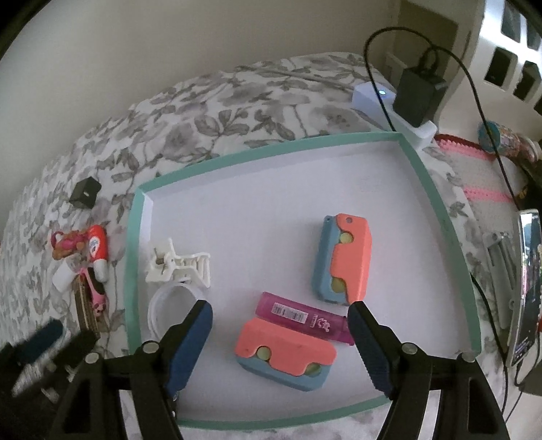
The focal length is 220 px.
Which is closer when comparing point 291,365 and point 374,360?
point 374,360

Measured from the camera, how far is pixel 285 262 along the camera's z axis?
7.24 inches

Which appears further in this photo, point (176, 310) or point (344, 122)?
point (344, 122)

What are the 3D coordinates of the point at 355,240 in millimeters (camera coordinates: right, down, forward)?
(64, 15, 162)

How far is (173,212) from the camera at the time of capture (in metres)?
0.223

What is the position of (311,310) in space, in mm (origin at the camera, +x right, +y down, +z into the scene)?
(30, 67, 154)

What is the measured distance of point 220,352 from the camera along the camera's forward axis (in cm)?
15.7

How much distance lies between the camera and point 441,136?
0.237m

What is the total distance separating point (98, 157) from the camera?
0.316 meters

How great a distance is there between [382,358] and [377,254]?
0.126 meters

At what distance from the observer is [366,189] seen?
0.672 ft

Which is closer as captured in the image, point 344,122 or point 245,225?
point 245,225

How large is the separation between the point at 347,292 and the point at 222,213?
0.135 metres

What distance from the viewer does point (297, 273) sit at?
179mm

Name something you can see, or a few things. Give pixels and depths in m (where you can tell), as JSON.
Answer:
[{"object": "black adapter", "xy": [415, 93], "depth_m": 0.172}, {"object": "white ring", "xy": [162, 307]}, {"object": "magenta tube", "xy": [303, 316], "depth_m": 0.152}, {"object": "phone", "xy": [528, 285]}, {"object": "teal-rimmed white tray", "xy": [444, 220], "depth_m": 0.159}]

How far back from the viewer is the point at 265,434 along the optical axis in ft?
0.395

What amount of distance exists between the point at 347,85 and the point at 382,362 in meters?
0.363

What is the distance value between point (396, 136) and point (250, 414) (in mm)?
301
